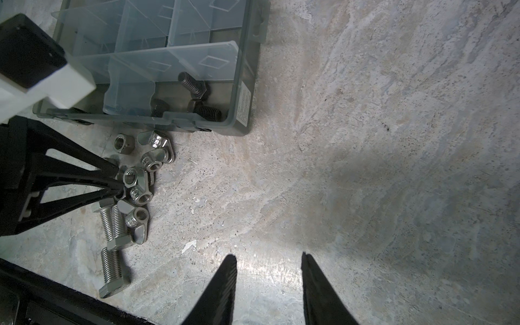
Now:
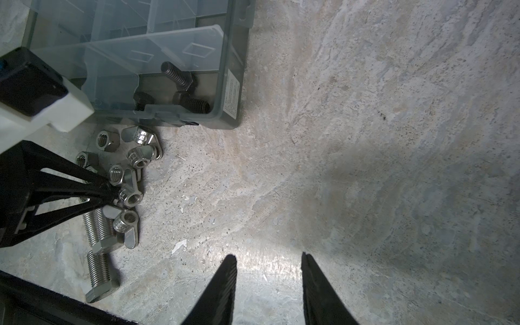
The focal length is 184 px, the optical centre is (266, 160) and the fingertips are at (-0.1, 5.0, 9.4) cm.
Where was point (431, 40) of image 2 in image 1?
[433, 57]
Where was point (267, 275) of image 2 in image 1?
[273, 276]
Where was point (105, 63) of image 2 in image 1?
[125, 72]
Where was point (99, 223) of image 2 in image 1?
[115, 221]
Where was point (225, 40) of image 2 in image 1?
[240, 55]
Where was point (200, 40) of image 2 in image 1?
[216, 53]
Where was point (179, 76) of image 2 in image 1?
[194, 85]
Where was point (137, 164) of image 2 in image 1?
[150, 168]
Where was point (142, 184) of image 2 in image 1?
[155, 186]
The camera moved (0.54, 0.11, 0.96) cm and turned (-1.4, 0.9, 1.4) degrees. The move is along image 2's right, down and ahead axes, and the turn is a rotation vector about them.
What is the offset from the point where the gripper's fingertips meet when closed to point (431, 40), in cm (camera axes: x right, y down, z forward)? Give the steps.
Match in image 1: (433, 57)
Lens distortion: small
With the camera's turn undone = (433, 57) rotated by (1.4, -0.9, -1.4) degrees = (428, 48)
Disparity in y = 48 - 40 = 8 px, too small to triangulate
Depth by eye ≈ 15.2 cm
Right of the camera ≈ 13.7 cm
Down from the camera ≈ -9.4 cm
From the fingertips = (right, down, depth) - fingertips = (13.7, -9.4, 15.2) - (-0.1, 5.0, 9.4) = (13.8, -14.4, 5.8) cm
Between the fingers? no
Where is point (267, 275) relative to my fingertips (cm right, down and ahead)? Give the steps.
Match in image 1: (273, 276)
Lens distortion: small
With the camera's turn undone = (273, 276) rotated by (1.4, -0.9, -1.4) degrees = (273, 270)
Disparity in x = 273 - 267 = 6 px, too small to triangulate
Depth by eye ≈ 16.7 cm
Right of the camera ≈ 0.0 cm
Down from the camera ≈ 9.8 cm
From the fingertips = (right, down, depth) - fingertips = (0.0, 9.8, 16.7) - (-0.1, 5.0, 9.4) = (0.1, 4.8, 7.3) cm
Between the fingers? no
